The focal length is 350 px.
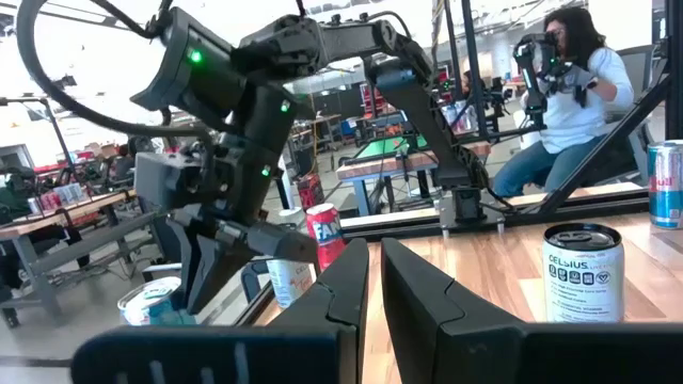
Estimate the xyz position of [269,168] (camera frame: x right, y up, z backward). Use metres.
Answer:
(-0.066, 0.024, -0.306)

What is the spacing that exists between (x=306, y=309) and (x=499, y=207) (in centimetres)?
75.9

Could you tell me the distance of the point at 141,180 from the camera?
0.261 metres

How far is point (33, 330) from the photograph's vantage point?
2782 millimetres

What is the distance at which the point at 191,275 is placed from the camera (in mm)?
305

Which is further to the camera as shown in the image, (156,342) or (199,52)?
(199,52)

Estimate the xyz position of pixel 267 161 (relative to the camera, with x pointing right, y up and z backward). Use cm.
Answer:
(-6.7, 3.0, -30.5)

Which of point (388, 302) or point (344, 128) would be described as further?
point (344, 128)

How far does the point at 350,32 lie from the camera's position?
1.355 ft

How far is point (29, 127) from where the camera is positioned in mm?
4102

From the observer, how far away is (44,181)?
3.260 m

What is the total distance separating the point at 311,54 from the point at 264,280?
491 mm

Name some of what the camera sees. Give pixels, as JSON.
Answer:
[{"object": "person", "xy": [565, 86]}]

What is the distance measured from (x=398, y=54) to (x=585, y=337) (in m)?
0.502

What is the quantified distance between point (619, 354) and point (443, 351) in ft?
0.087

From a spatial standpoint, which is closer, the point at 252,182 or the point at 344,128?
the point at 252,182

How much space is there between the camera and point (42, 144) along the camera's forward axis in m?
4.183

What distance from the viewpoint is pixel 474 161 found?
0.682 metres
